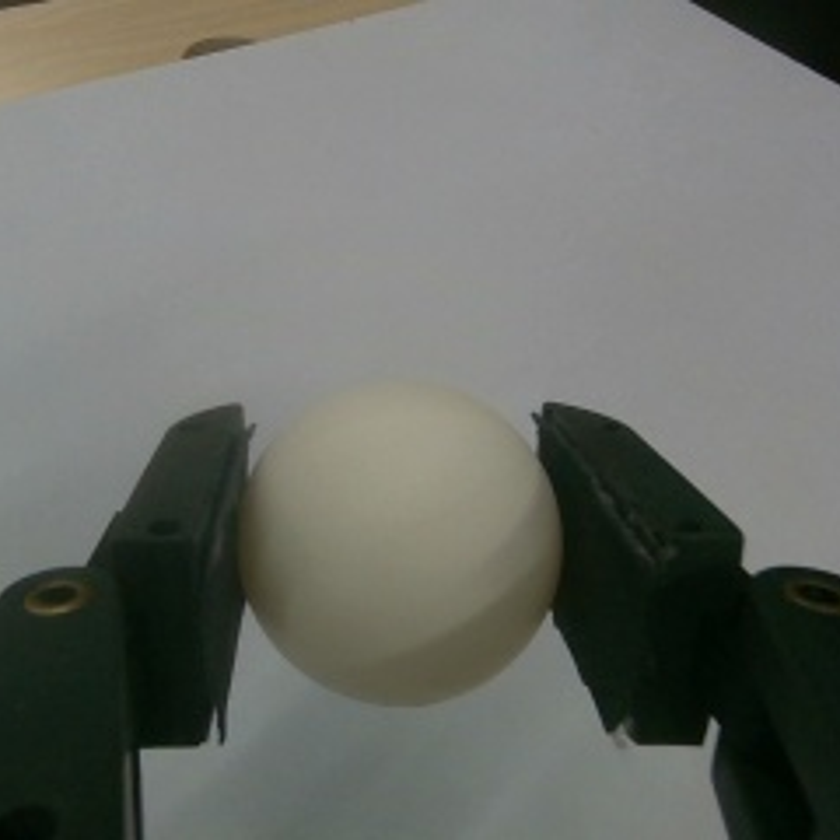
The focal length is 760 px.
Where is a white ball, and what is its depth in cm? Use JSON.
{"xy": [397, 505], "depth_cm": 7.6}
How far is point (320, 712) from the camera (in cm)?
15.8
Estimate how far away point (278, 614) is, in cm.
8.4
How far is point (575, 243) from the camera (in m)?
0.27
